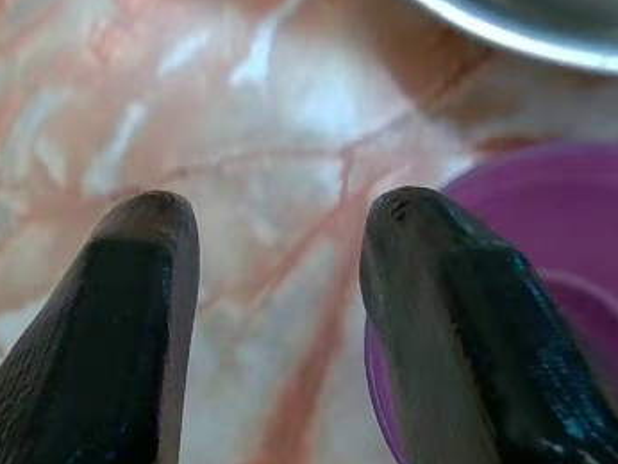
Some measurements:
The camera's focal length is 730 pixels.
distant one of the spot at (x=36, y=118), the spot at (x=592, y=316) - The spot at (x=36, y=118)
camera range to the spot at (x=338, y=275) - 22.4 cm
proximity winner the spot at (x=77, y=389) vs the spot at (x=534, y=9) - The spot at (x=77, y=389)
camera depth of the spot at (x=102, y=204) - 25.1 cm
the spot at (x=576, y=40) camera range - 18.2 cm
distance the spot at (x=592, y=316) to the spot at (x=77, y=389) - 17.3 cm
